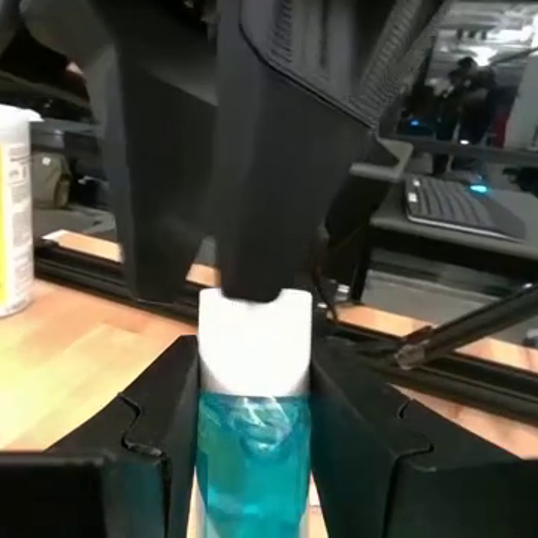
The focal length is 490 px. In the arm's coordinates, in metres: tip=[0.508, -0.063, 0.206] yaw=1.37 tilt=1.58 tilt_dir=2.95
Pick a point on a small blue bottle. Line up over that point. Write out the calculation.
Small blue bottle: at (253, 440)
Going straight down, the gripper lands: below the picture
Gap right in the picture ≈ 0.001 m
Gap up in the picture ≈ -0.021 m (measured parallel to the ground, though from here the point appears above the landing spot)
Picture right, in the arm's axes = (cos(yaw), sin(yaw)) = (cos(1.37), sin(1.37)) = (0.199, 0.980)
Picture up, in the arm's axes = (-sin(yaw), cos(yaw)) = (-0.980, 0.199)
Move = gap right × picture right + gap up × picture up = 0.001 × (0.199, 0.980) + (-0.021) × (-0.980, 0.199) = (0.021, -0.003) m
Goal = tip + move = (0.508, -0.063) + (0.021, -0.003) = (0.529, -0.066) m
Distance to move = √(0.021² + (-0.003)²) = 0.021 m
Lined up before the move (within 0.02 m)? 0.021 ≥ 0.02, so no
